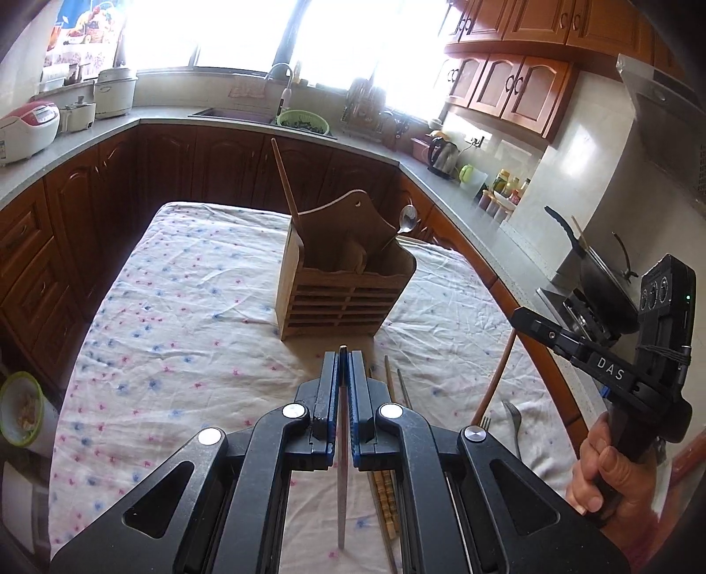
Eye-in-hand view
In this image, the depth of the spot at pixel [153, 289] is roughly 32.1 cm.
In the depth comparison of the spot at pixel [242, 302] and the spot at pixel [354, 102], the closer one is the spot at pixel [242, 302].
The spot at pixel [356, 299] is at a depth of 32.7 cm.
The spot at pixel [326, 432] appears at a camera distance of 6.9 cm.
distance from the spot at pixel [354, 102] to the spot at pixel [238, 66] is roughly 90.5 cm
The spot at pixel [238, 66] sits 133.2 cm from the camera.
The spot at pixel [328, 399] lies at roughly 8.1 cm from the camera.
